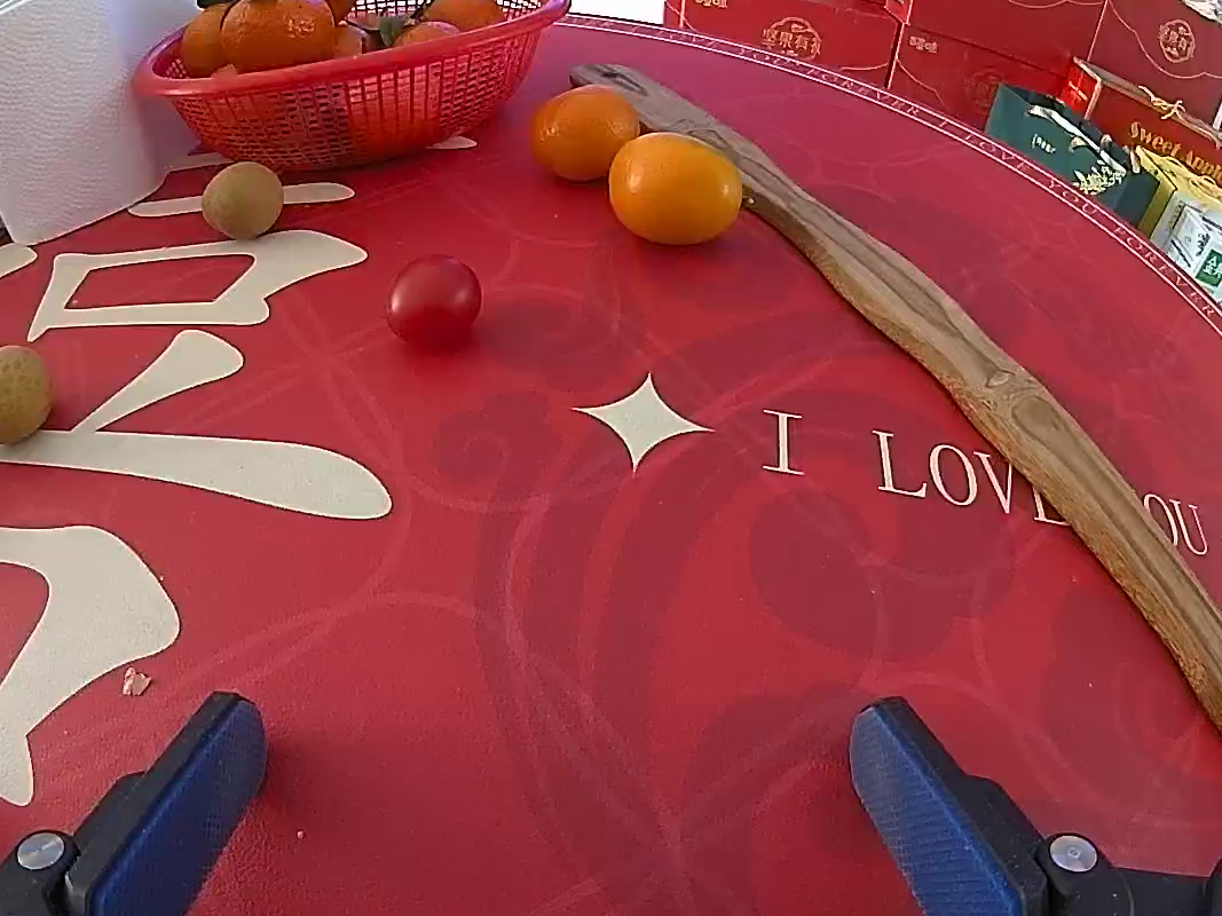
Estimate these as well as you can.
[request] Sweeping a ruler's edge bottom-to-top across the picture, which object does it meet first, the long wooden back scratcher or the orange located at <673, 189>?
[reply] the long wooden back scratcher
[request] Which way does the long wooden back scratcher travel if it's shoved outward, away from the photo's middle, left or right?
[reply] right
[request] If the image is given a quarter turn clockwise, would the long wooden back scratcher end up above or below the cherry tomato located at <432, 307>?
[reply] below
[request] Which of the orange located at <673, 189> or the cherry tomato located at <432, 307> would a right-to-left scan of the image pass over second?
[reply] the cherry tomato
